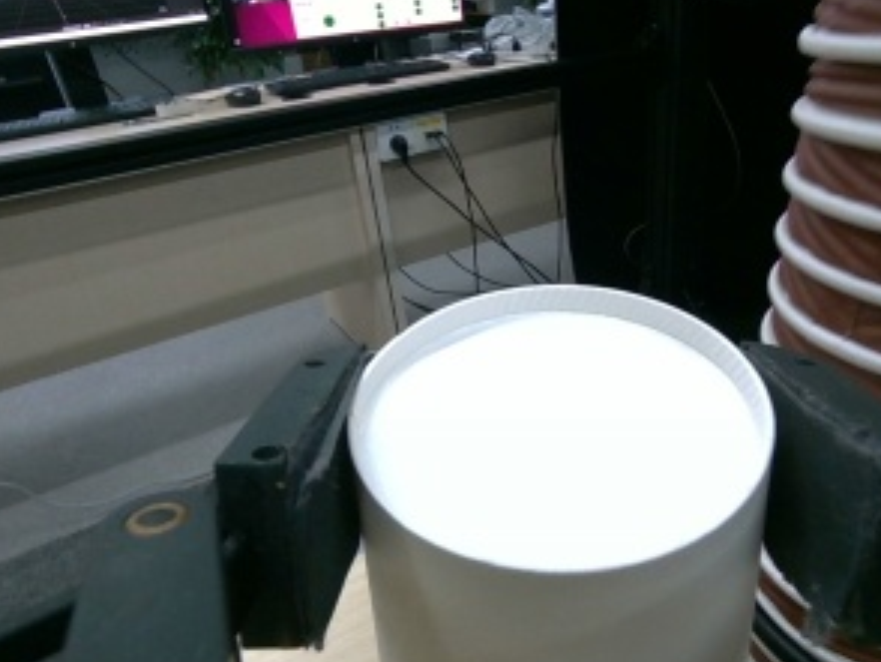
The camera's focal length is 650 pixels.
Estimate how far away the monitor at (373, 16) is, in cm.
159.2
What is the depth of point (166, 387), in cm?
182.4
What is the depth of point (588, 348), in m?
0.097
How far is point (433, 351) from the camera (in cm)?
9.8
